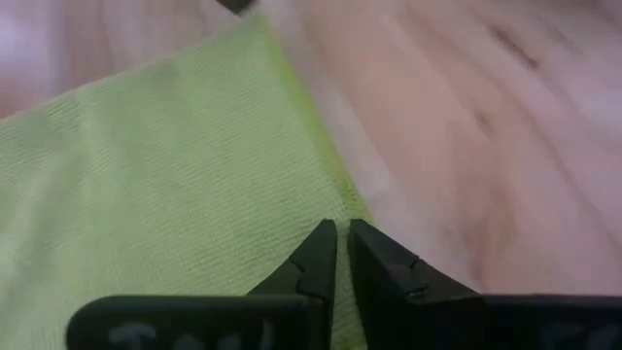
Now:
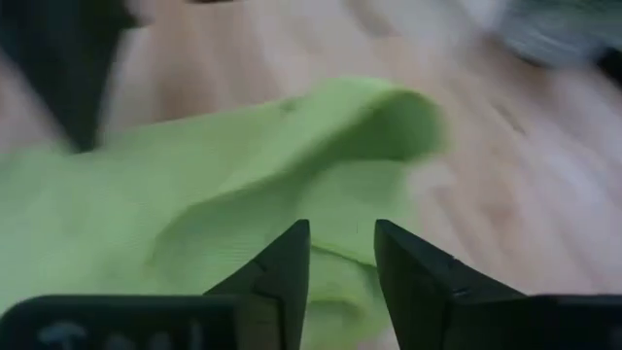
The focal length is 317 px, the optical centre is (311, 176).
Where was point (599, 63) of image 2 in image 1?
out of view
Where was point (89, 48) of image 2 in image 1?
out of view
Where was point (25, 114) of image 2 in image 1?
out of view
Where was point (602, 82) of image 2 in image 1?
out of view
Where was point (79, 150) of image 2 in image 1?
moved
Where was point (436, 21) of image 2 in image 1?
out of view
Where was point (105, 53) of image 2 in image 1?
moved
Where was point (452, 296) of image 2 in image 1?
on the gripper
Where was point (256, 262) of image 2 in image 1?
on the gripper
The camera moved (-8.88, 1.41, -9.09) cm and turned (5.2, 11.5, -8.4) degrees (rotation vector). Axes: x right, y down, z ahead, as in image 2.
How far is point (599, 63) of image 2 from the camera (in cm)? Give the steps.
Same point in image 1: out of view, so can't triangulate
Depth ≈ 30.5 cm
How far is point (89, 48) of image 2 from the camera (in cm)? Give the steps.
Same point in image 1: out of view, so can't triangulate
Depth ≈ 14.3 cm
